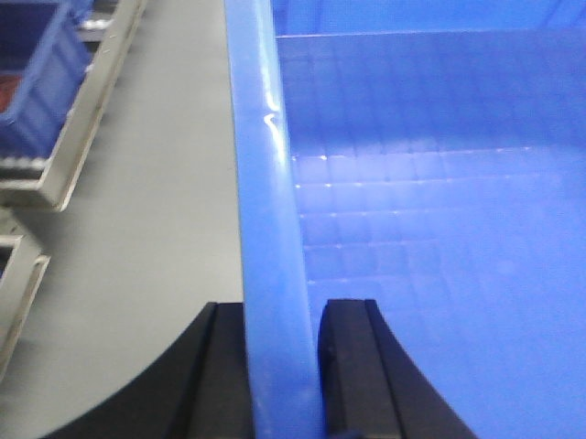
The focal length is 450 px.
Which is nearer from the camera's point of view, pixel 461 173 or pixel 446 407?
pixel 446 407

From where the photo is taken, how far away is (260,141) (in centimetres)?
10.2

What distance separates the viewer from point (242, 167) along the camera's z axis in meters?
0.095

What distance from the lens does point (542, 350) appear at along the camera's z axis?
260mm

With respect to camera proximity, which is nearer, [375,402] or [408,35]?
[375,402]

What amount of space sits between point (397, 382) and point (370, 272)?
0.586 ft

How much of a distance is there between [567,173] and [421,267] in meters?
0.165

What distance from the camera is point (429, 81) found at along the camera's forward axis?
1.256ft

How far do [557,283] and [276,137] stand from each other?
0.885 ft

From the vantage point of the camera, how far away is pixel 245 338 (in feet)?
0.302

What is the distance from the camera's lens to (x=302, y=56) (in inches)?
13.81

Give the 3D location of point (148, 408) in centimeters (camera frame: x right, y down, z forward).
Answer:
(-2.0, 3.2, 7.0)

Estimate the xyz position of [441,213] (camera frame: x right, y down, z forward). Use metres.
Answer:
(0.096, 0.009, 0.270)

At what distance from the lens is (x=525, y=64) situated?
0.447m

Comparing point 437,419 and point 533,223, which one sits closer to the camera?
point 437,419

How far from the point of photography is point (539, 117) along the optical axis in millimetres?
388

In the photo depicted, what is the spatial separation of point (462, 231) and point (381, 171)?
63mm

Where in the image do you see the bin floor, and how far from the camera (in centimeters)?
(439,210), 27.3 centimeters
